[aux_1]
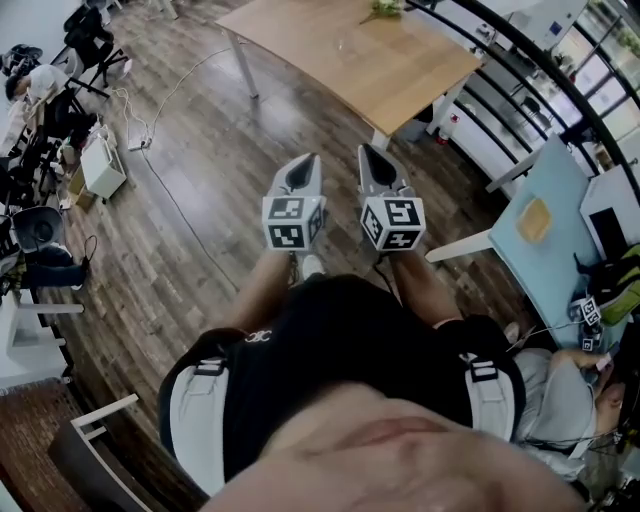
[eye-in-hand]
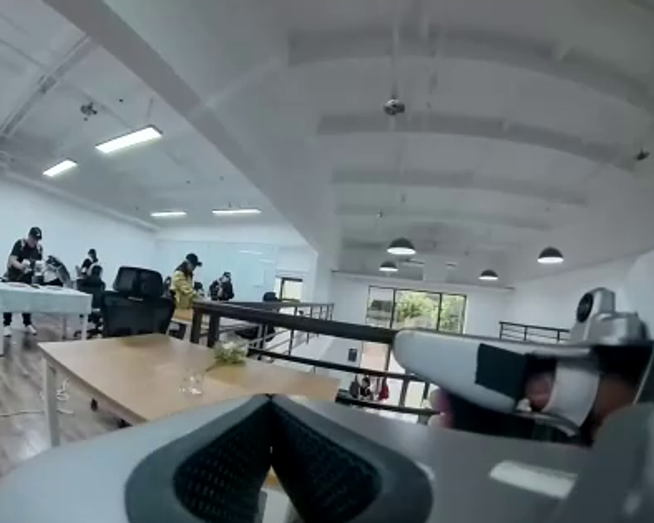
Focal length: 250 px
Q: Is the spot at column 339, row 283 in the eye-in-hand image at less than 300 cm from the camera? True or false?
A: false
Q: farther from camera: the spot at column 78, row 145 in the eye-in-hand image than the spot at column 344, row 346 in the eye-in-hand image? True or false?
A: false
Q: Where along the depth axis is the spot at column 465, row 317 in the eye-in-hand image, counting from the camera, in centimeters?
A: 654 cm
